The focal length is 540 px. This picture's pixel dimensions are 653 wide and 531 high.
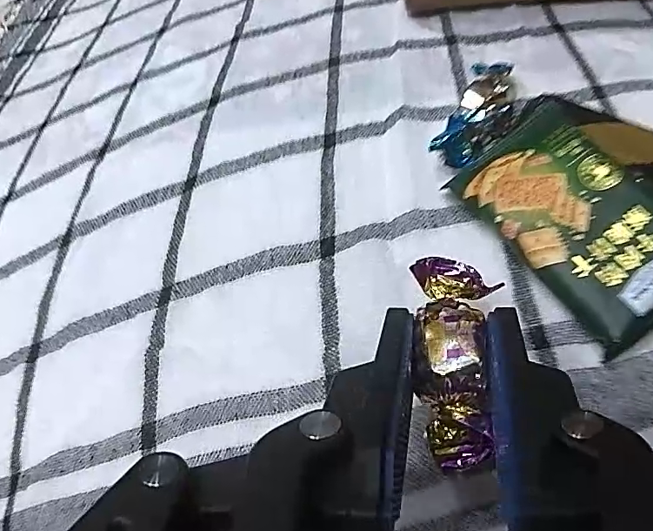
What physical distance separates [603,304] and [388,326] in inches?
2.65

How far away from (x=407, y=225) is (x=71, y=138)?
0.619 ft

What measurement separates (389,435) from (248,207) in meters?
0.135

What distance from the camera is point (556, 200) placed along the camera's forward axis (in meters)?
0.154

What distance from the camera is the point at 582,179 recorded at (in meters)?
0.154

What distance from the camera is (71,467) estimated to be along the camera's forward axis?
156 mm

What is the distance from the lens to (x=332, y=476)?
79 millimetres

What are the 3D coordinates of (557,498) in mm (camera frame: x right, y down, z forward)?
(31, 35, 66)

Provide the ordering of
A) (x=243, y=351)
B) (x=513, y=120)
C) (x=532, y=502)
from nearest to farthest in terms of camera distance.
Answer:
1. (x=532, y=502)
2. (x=243, y=351)
3. (x=513, y=120)

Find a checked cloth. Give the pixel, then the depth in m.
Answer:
(109, 162), 0.237 m

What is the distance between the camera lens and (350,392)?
9.6 cm

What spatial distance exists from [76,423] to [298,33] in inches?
8.53

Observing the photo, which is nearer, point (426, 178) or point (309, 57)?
point (426, 178)

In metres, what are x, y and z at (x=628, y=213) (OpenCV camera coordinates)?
(0.091, -0.014, 0.143)

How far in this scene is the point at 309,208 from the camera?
0.642 feet

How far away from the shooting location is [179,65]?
273 mm

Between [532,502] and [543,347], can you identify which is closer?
[532,502]

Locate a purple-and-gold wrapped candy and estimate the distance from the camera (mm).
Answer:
[452, 355], 114 mm

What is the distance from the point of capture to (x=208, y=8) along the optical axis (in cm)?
30.9
